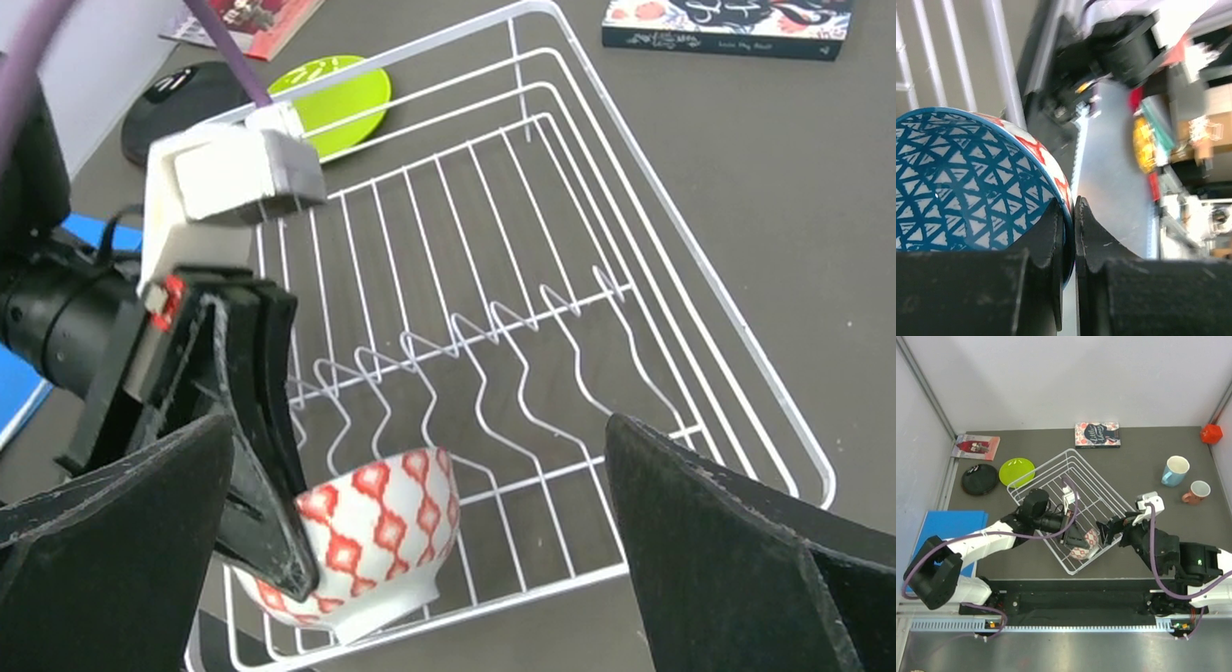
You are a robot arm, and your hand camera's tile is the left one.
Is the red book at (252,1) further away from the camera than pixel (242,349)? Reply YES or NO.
YES
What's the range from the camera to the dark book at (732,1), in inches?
That's 21.7in.
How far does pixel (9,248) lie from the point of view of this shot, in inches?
About 9.3in.
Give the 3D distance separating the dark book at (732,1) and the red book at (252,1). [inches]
roughly 21.6in
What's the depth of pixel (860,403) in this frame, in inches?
Depth: 15.2in.
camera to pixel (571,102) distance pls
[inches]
Around 22.2in.
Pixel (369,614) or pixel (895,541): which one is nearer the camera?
Pixel (895,541) is closer to the camera.
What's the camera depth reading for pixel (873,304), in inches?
Roughly 16.3in from the viewpoint.
